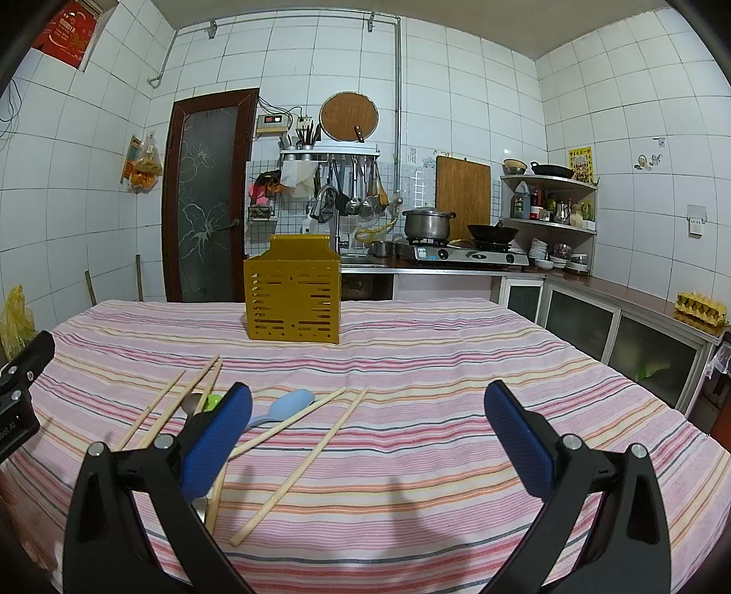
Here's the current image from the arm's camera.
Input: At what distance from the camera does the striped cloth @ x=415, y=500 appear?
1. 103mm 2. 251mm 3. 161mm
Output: 3
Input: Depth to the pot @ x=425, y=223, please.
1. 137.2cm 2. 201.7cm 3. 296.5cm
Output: 1
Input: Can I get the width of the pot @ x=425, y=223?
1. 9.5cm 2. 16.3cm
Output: 2
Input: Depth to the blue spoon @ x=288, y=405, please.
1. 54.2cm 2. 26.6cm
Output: 2
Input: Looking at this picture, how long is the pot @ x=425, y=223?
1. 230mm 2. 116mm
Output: 1
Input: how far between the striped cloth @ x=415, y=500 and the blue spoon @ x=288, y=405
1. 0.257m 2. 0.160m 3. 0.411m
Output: 2
